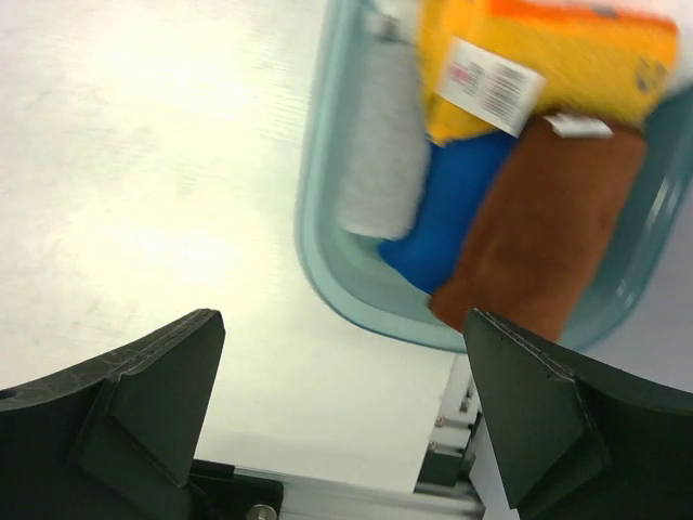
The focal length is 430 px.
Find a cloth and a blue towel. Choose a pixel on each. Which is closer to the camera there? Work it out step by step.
Cloth: pixel (539, 233), depth ≈ 25.2 cm
Blue towel: pixel (462, 167), depth ≈ 28.1 cm
Compare the depths: 25.2 < 28.1
Closer to the camera: cloth
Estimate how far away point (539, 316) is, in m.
0.259
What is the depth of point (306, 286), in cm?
37.0
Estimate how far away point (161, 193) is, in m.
0.345
